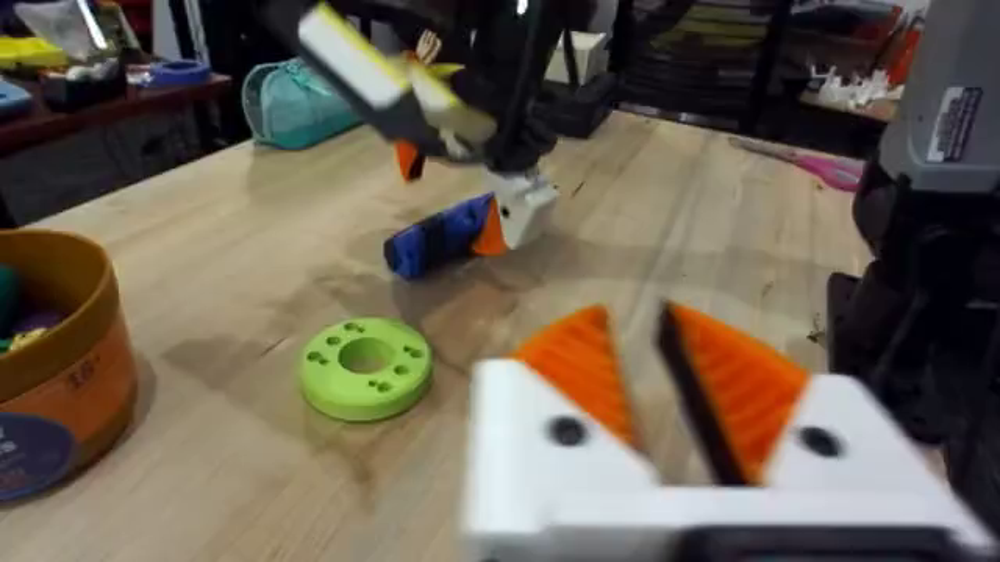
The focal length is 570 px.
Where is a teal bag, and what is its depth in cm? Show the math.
Pixel: (307, 97)
Edge pixels: (284, 61), (312, 145)
Apparent size = sqrt((312 - 284)**2 + (145 - 61)**2) = 89 px
True size ~ 10.7 cm
Depth = focal length * true size / apparent size = 570 * 10.7 / 89 = 68.5 cm
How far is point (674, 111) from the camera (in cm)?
172.0
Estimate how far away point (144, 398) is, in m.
0.368
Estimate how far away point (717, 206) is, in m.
0.669
